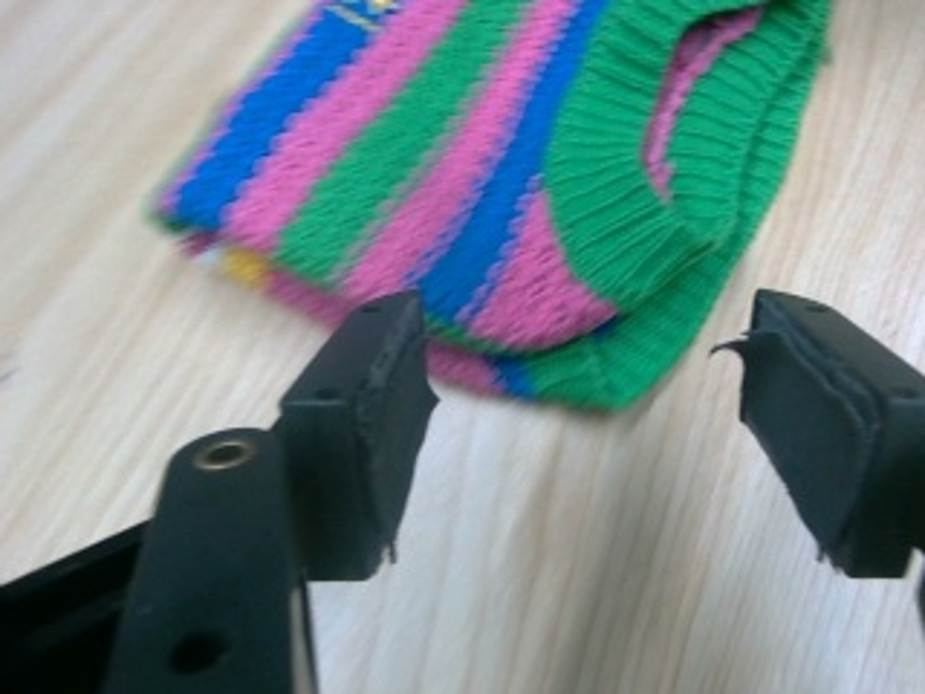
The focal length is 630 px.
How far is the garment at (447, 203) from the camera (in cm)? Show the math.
Real size ≈ 15.9 cm
Edge pixels: (160, 203), (767, 203)
Size in the image = 767 - 160 = 607 px
Distance = focal length * real size / size in the image = 630 * 15.9 / 607 = 16.5 cm
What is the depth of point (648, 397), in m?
0.14
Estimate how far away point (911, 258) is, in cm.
14.9
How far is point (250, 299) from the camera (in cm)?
16.5
